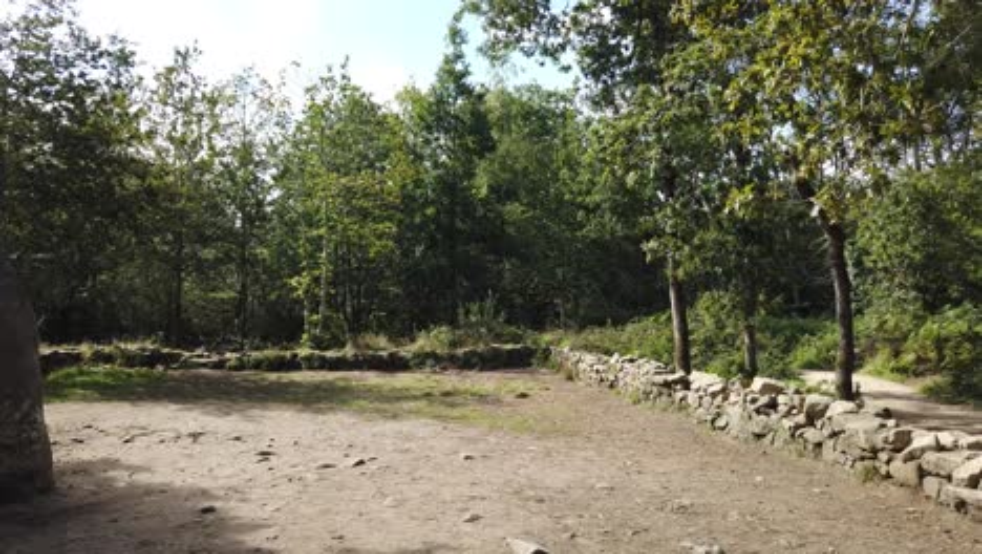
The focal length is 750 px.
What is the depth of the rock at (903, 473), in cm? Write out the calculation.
Edges: (889, 473), (921, 473)
Physical size ~ 27.4 cm
Size in the image = 921 - 889 = 32 px
Distance = focal length * physical size / size in the image = 750 * 27.4 / 32 = 642.2 cm
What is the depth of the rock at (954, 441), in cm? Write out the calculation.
Edges: (935, 435), (969, 435)
Physical size ~ 27.6 cm
Size in the image = 969 - 935 = 34 px
Distance = focal length * physical size / size in the image = 750 * 27.6 / 34 = 608.8 cm
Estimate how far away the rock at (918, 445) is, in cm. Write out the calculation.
Edges: (897, 457), (938, 439)
Physical size ~ 37.8 cm
Size in the image = sqrt((938 - 897)**2 + (457 - 439)**2) = 45 px
Distance = focal length * physical size / size in the image = 750 * 37.8 / 45 = 630.0 cm
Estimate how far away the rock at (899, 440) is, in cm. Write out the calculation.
Edges: (883, 440), (912, 440)
Physical size ~ 25.1 cm
Size in the image = 912 - 883 = 29 px
Distance = focal length * physical size / size in the image = 750 * 25.1 / 29 = 649.1 cm
